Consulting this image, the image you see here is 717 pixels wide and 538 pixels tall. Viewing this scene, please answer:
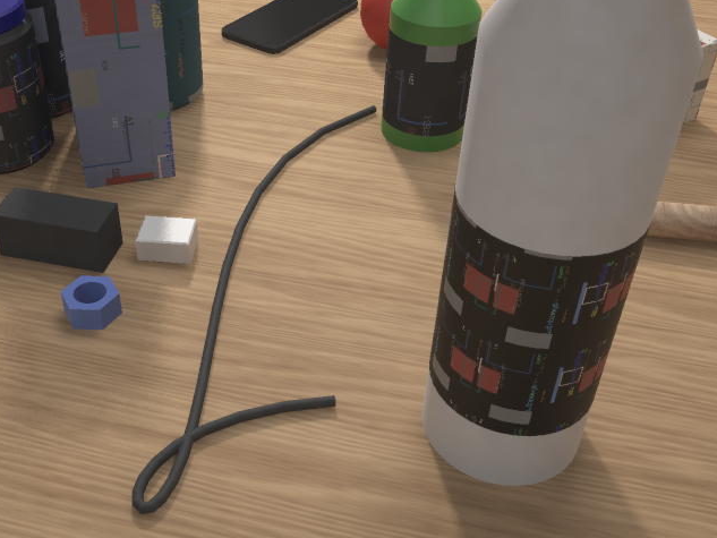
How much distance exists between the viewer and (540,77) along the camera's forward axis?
341mm

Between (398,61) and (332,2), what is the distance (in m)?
0.274

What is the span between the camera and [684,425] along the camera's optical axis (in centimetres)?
52.4

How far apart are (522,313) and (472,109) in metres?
0.094

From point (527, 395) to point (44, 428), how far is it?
26.2 cm

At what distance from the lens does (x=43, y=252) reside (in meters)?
0.596

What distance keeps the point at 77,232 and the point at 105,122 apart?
0.105 meters

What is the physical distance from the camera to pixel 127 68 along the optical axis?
0.625 m

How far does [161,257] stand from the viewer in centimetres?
60.7

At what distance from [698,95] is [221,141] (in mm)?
403

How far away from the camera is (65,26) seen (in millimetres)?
592

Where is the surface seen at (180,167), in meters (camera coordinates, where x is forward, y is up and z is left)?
(0.703, 0.080, 0.140)

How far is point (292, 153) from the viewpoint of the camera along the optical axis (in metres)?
0.716

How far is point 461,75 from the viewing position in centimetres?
70.3

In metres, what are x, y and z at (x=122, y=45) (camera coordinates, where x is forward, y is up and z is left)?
(0.613, 0.154, 0.162)

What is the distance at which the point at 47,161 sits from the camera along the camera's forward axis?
70.0 centimetres

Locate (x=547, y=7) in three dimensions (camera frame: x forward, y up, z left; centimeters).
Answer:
(33.9, 9.7, -7.0)
